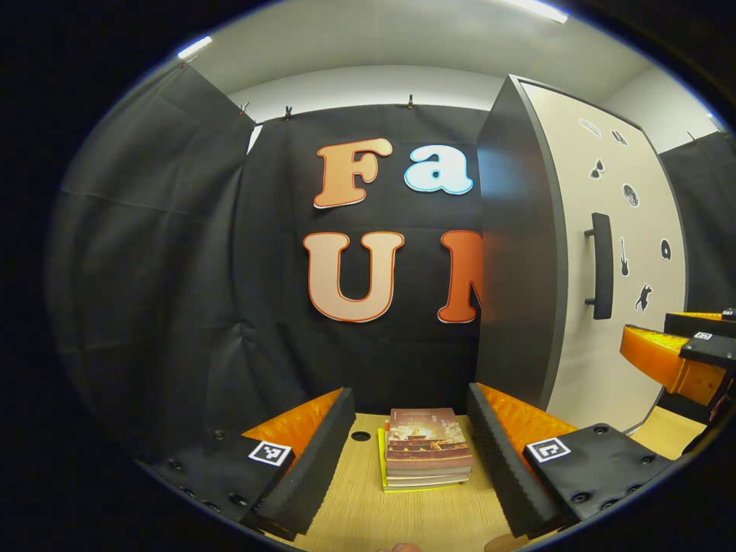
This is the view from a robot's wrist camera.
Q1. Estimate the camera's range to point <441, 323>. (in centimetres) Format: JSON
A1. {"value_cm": 69.5}

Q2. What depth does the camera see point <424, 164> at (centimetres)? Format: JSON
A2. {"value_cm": 76.1}

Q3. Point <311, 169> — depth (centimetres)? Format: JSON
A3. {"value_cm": 80.6}

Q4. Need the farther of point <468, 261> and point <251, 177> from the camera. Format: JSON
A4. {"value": "point <251, 177>"}

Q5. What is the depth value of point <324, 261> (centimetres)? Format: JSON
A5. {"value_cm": 77.0}

